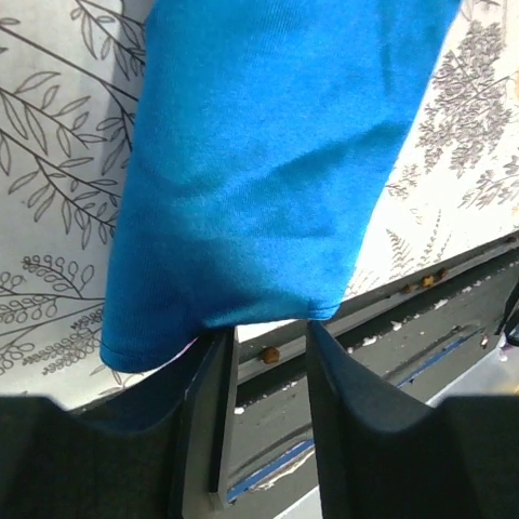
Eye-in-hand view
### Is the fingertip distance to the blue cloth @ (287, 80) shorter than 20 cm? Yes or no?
Yes.

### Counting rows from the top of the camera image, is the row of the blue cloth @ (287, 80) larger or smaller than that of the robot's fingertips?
Smaller.

